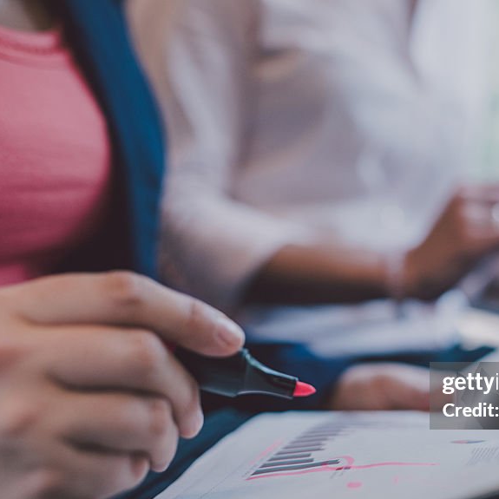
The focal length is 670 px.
Tell me if the pink highlighter pen would slide into a 2 in opening without touching the sides. Return JSON.
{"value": true}
What depth would a depth sensor at the camera report for the pink highlighter pen? [inches] No need to be exact. Return JSON.
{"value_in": 9}
What is the depth value of the paper sheet at pixel (357, 475)? [inches] No need to be exact. Return JSON.
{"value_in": 10}
